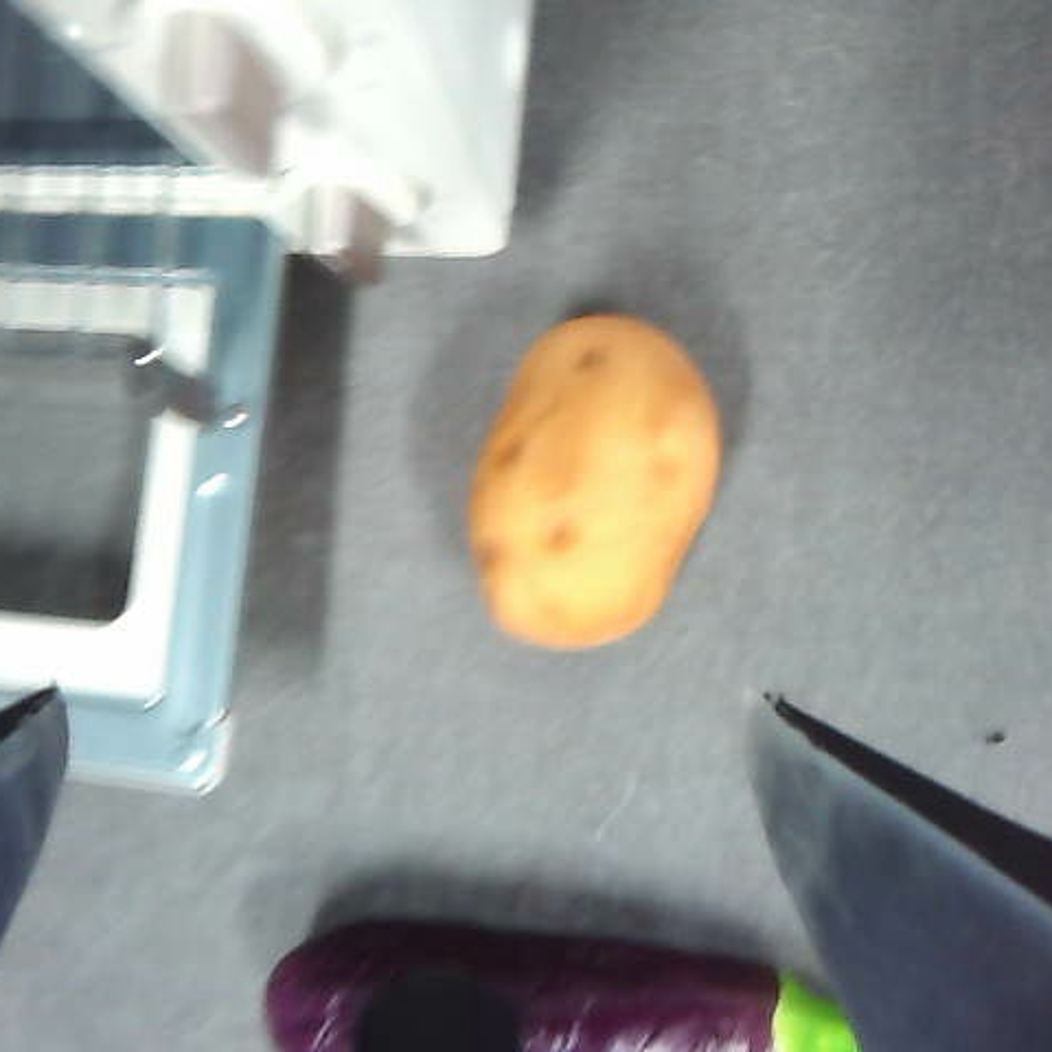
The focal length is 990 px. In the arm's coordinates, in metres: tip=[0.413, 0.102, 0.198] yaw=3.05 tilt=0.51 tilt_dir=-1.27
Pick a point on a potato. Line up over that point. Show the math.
Potato: pixel (599, 454)
Going straight down, the gripper lands at: (542, 662)
Offset right in the image ≈ 0.020 m
Offset up in the image ≈ 0.056 m
Image right, in the arm's axes = (cos(yaw), sin(yaw)) = (cos(3.05), sin(3.05)) = (-0.996, 0.091)
Image up, in the arm's axes = (-sin(yaw), cos(yaw)) = (-0.091, -0.996)
Move = offset right · image right + offset up · image up = 0.020 · (-0.996, 0.091) + 0.056 · (-0.091, -0.996) = (-0.025, -0.054) m
Goal = tip + move = (0.413, 0.102) + (-0.025, -0.054) = (0.388, 0.048) m
Distance to move = √((-0.025)² + (-0.054)²) = 0.060 m
Lined up already (within 0.02 m)? 0.060 ≥ 0.02, so no
